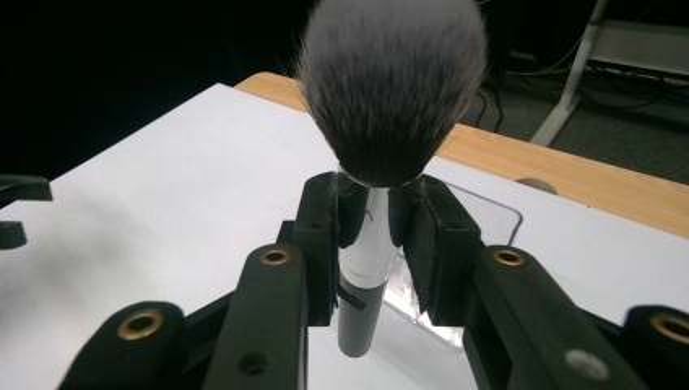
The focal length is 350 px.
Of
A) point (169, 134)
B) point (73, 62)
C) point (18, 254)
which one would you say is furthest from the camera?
point (73, 62)

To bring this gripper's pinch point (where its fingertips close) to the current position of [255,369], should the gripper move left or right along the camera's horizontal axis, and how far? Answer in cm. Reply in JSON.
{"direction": "left", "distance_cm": 2.1}

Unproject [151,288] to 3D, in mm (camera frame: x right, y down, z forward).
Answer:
(-188, 92, 344)

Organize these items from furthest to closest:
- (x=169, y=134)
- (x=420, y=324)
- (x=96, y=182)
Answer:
1. (x=169, y=134)
2. (x=96, y=182)
3. (x=420, y=324)

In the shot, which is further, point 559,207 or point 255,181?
point 255,181

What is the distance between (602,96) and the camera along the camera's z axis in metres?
1.627

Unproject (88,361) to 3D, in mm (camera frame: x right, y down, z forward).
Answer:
(-37, 24, 50)

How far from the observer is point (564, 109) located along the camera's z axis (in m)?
1.532

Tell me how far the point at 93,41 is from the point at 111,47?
0.146ft

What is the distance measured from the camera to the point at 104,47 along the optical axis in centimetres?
93.6

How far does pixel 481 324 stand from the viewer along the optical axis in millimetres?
73

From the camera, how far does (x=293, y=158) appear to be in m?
0.458

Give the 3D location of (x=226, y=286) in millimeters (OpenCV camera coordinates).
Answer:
(-111, 87, 333)

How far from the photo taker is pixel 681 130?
140.2cm

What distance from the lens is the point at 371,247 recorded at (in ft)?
0.317

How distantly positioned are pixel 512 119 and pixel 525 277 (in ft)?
5.715

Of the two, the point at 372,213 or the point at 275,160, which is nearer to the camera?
the point at 372,213

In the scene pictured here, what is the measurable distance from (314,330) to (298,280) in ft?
0.803

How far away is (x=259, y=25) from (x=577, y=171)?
49.27 inches

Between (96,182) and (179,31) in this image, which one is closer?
(96,182)

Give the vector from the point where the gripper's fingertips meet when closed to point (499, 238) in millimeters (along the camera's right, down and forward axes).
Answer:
(94, 22, 119)

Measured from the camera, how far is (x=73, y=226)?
422mm

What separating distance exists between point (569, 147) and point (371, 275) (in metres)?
1.600

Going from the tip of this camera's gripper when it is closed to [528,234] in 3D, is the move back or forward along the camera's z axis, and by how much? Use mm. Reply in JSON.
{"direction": "forward", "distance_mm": 212}

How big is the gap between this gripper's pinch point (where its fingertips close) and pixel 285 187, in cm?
31.7

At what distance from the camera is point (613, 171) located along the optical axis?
395mm

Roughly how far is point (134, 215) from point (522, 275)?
0.458 meters
